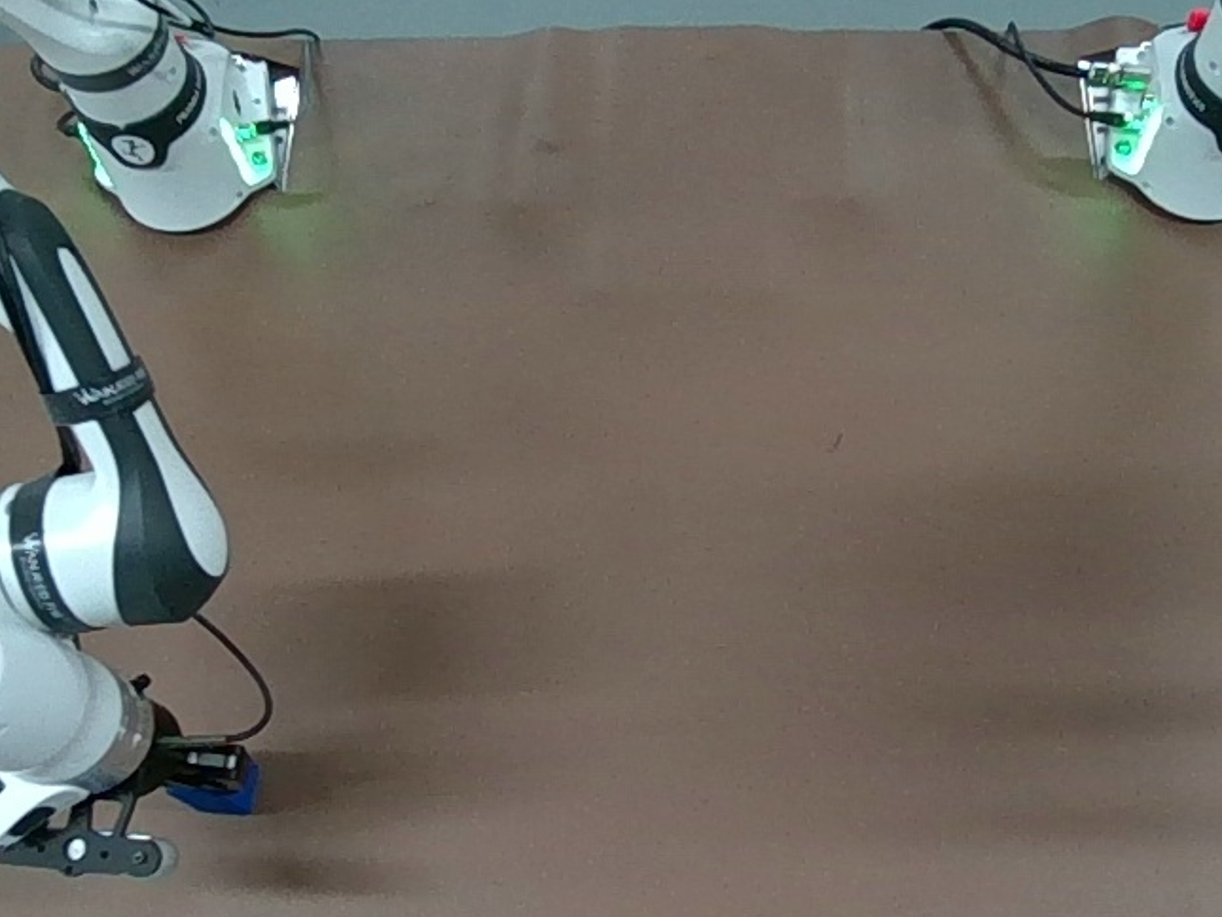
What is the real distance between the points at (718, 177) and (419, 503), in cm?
46.4
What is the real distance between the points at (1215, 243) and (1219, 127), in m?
0.130
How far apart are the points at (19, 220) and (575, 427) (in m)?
0.594
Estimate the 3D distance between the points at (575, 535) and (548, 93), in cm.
51.0
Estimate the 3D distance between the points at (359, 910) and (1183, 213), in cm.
103.4
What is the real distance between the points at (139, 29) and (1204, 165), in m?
0.995
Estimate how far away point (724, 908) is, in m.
1.044
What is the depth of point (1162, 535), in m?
1.145
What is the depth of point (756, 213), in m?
1.285
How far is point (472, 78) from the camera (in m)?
1.365
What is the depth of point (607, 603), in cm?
114.7
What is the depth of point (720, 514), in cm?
116.9
